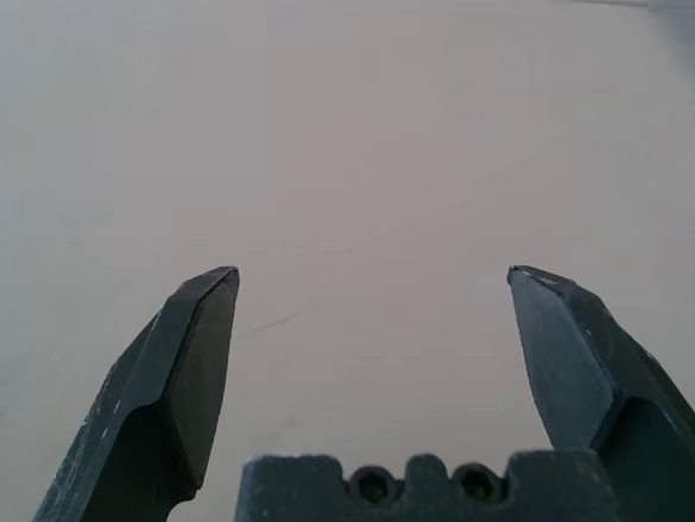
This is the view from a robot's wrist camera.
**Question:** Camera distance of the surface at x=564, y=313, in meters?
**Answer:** approximately 0.095 m

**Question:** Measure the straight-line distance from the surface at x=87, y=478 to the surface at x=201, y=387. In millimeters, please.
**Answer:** approximately 30 mm

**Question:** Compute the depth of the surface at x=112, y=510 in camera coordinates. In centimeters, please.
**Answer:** approximately 6.5 cm

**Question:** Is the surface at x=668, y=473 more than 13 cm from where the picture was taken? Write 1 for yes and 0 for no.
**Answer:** 0

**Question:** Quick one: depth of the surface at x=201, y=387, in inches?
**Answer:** approximately 3.6 in

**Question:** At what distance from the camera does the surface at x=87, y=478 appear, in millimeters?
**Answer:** approximately 63 mm

